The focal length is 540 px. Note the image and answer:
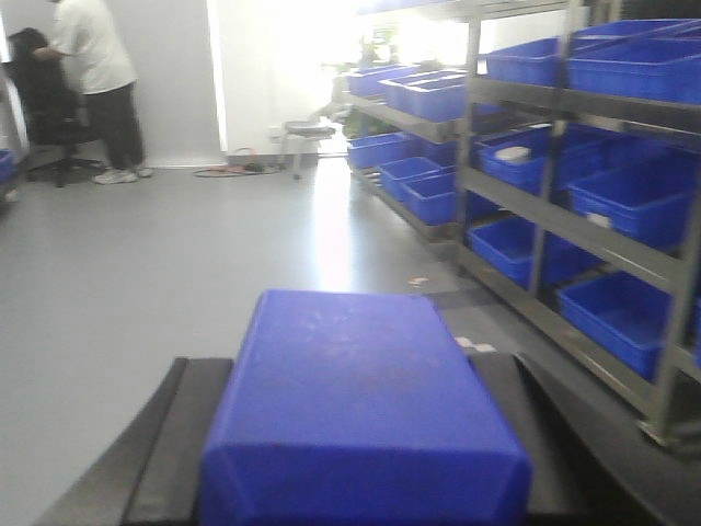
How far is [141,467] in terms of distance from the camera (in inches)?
3.05

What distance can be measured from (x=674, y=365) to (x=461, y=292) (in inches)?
45.01

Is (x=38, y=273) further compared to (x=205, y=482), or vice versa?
(x=38, y=273)

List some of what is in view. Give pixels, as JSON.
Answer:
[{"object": "person", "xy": [93, 77]}]

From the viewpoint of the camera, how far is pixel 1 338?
212.1 centimetres

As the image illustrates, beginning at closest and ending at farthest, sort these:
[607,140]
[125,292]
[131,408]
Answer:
1. [131,408]
2. [607,140]
3. [125,292]

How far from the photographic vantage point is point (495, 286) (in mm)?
2306

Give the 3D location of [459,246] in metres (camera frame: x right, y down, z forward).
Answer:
(0.528, 0.005, 2.612)

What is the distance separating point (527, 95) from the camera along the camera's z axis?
1.950 metres

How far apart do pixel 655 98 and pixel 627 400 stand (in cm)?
94.9

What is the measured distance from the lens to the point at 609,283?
1.953m

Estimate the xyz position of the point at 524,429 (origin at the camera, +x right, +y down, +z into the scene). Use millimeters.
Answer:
(28, 29, 86)

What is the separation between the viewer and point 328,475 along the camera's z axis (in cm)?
6.8

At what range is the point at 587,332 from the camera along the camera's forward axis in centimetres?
179.4

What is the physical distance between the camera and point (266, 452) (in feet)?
0.226

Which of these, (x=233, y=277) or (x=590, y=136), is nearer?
(x=590, y=136)

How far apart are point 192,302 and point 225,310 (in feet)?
0.596
